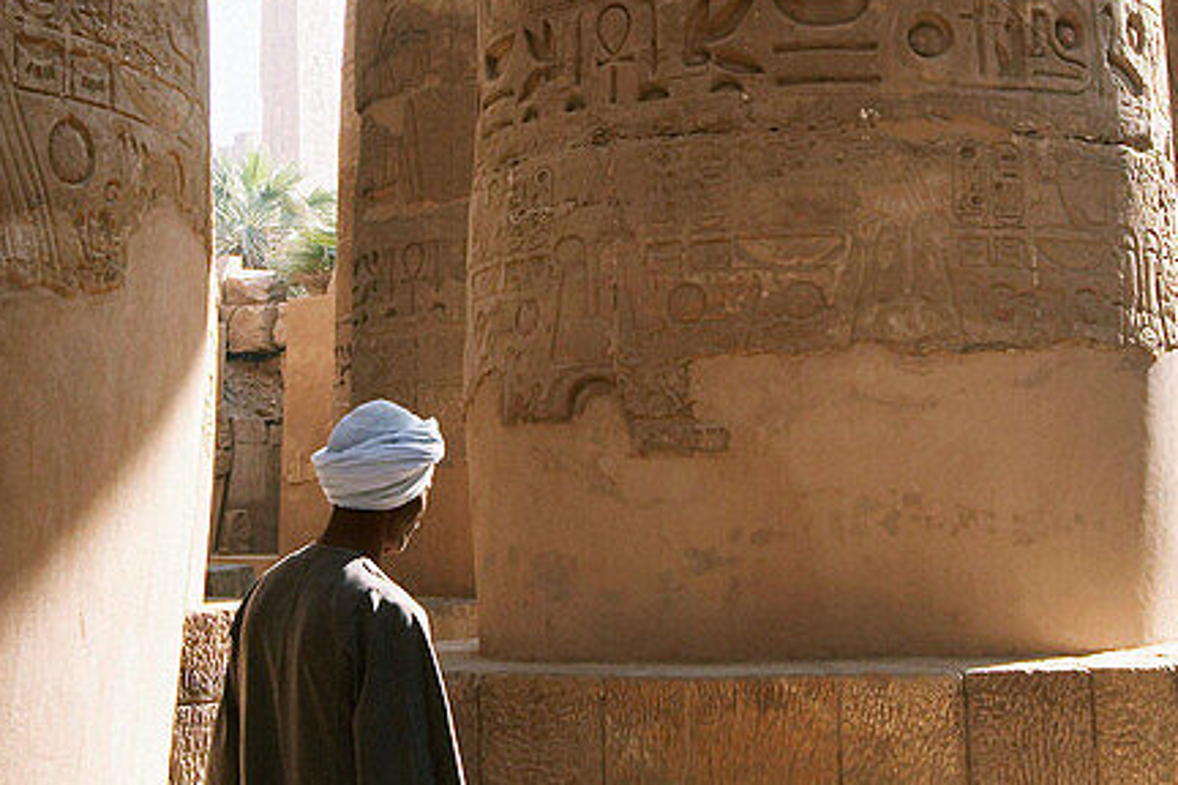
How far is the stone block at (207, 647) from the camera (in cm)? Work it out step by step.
Edge pixels: (213, 601), (192, 705)
True size: about 36.9 cm
Size in the image = sqrt((213 - 192)^2 + (705 - 601)^2) = 106 px
Focal length: about 2180 px
Depth = focal length * true size / size in the image = 2180 * 36.9 / 106 = 758.9 cm
